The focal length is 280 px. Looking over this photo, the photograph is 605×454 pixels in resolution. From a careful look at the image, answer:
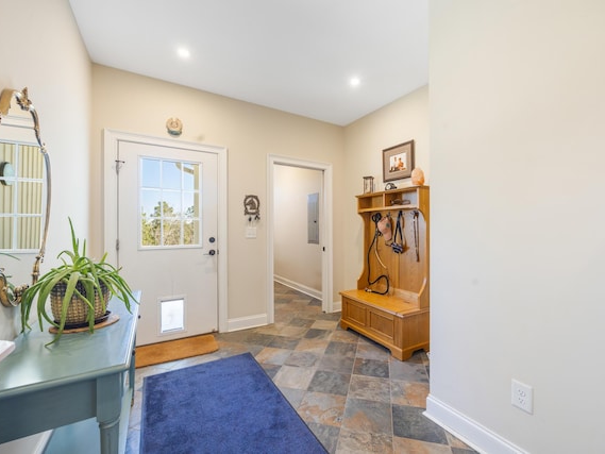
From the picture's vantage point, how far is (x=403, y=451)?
4.73ft

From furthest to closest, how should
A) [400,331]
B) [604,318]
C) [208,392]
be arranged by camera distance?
[400,331], [208,392], [604,318]

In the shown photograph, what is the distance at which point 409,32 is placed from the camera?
2.07 m

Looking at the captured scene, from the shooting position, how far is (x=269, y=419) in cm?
173

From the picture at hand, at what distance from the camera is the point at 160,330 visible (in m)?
2.86

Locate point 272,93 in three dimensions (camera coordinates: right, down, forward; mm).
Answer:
(-313, -1456, 3056)

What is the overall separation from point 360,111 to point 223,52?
1.77 metres

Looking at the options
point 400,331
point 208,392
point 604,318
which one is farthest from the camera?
point 400,331

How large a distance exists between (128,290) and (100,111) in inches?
83.6

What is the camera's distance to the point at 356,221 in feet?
12.1

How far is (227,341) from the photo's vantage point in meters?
2.88

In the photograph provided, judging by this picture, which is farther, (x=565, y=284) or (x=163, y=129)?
(x=163, y=129)

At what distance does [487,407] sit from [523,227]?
3.11 ft

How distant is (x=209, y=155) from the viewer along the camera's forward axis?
308cm

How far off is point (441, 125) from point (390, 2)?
3.04 feet

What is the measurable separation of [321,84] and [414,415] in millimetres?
2915

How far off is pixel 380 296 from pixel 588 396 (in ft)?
6.59

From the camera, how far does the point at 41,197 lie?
146 centimetres

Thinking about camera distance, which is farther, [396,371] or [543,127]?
[396,371]

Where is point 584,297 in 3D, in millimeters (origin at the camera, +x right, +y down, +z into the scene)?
(1133, 281, 1067)

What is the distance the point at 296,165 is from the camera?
362 centimetres

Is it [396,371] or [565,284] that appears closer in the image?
[565,284]

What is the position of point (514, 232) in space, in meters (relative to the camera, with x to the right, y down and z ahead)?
(1.02, 0.02, 1.29)
